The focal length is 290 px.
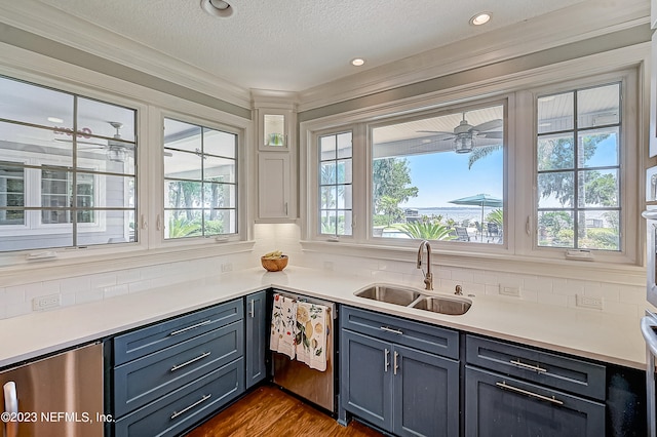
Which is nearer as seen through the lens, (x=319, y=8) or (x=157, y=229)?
(x=319, y=8)

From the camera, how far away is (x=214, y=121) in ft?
8.84

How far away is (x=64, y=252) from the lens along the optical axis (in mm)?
1849

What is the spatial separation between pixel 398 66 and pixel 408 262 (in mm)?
1602

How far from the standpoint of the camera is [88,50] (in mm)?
1909

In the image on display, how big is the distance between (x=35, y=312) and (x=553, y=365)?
110 inches

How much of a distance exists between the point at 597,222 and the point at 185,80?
3.14 metres

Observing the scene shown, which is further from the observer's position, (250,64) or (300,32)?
(250,64)

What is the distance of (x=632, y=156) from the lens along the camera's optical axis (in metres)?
1.64

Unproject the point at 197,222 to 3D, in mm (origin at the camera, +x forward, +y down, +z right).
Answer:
(2643, 33, -1187)

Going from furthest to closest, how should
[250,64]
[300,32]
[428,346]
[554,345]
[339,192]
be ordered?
[339,192] → [250,64] → [300,32] → [428,346] → [554,345]

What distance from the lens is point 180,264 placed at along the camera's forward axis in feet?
8.04

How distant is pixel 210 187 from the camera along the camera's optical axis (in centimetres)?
274

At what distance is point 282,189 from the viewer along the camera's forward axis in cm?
303

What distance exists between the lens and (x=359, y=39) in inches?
81.0

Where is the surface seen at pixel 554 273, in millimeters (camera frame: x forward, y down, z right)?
(1829, 345, 1421)

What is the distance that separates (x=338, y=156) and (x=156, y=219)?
1702mm

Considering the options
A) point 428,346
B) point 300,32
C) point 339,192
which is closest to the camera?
point 428,346

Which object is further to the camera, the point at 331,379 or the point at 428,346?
the point at 331,379

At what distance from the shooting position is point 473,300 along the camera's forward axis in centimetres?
197

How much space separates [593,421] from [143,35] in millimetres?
3287

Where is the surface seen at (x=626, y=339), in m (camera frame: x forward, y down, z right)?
(1.37, 0.57, 1.40)

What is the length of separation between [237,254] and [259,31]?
6.34ft
